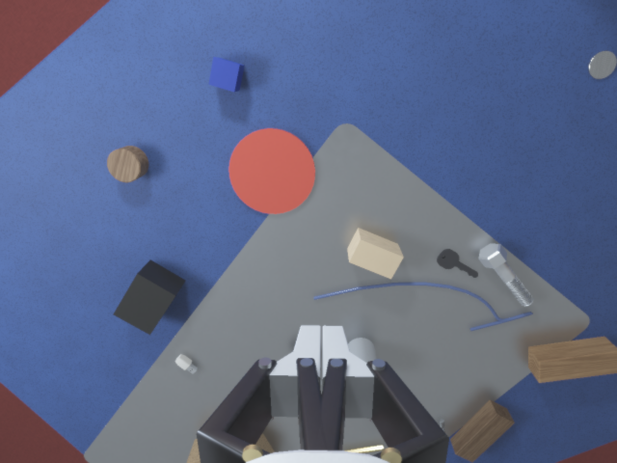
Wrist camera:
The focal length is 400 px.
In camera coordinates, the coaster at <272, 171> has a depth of 43.6 centimetres.
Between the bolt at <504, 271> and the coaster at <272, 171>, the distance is 28.6 centimetres.
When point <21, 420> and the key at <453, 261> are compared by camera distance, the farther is point <21, 420>.
